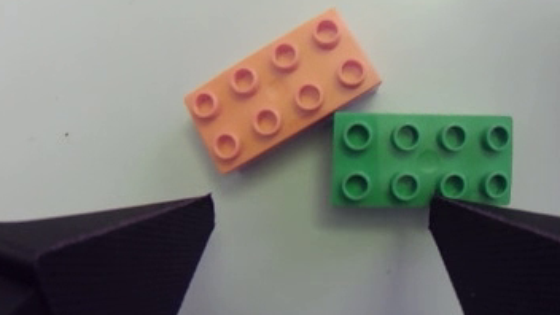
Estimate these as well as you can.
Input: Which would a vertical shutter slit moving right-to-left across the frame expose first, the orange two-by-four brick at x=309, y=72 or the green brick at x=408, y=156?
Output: The green brick.
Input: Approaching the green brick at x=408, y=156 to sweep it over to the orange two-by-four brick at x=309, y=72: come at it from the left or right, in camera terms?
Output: Right.
